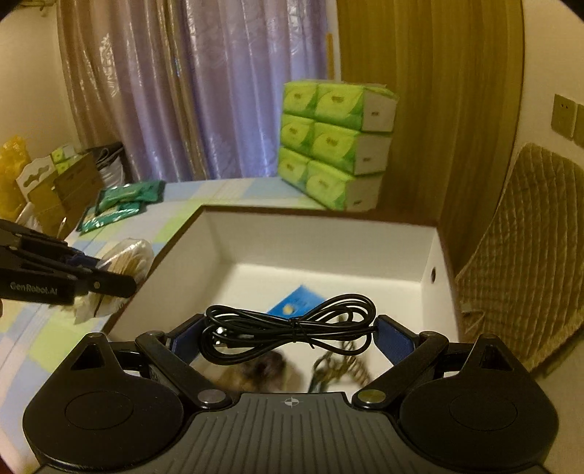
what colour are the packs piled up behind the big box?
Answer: light green
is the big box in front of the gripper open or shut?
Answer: it's open at the top, so you can see inside.
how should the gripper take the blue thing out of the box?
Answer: reach in from above and pinch it gently, keeping clear of the box walls and the things next to it.
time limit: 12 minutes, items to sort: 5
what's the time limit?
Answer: 12 minutes
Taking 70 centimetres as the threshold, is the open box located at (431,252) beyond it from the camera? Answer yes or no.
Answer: no
